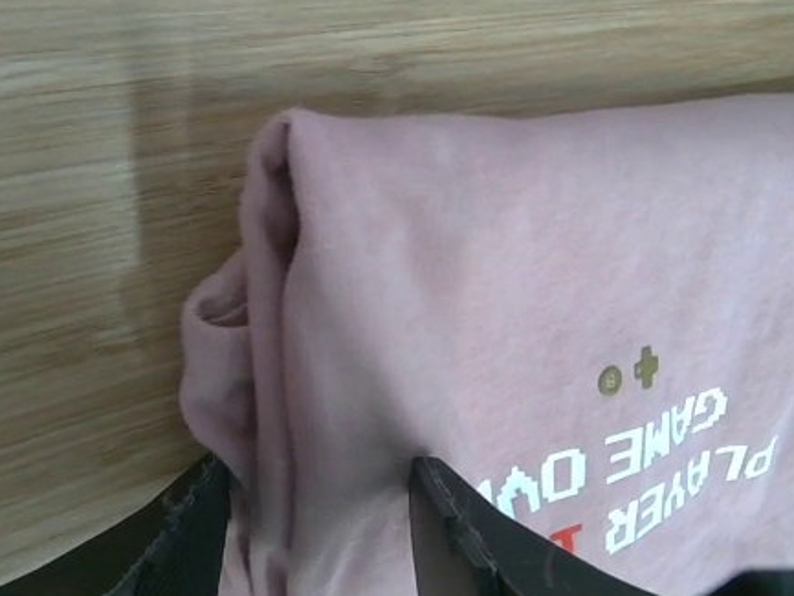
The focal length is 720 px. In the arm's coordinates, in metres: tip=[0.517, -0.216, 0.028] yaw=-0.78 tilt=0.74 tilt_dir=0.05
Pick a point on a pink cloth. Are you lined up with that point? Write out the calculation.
Pink cloth: at (606, 312)
Where the gripper would land if lowered straight down: (321, 464)
Gap right in the image ≈ 0.069 m
Gap up in the image ≈ 0.026 m
Image right, in the arm's axes = (cos(yaw), sin(yaw)) = (cos(-0.78), sin(-0.78)) = (0.711, -0.703)
Image up, in the arm's axes = (-sin(yaw), cos(yaw)) = (0.703, 0.711)
Move = gap right × image right + gap up × image up = 0.069 × (0.711, -0.703) + 0.026 × (0.703, 0.711) = (0.067, -0.030) m
Goal = tip + move = (0.517, -0.216) + (0.067, -0.030) = (0.584, -0.246) m
Length of the move = √(0.067² + (-0.030)²) = 0.073 m
Lined up (within 0.02 m)? 0.073 ≥ 0.02, so no
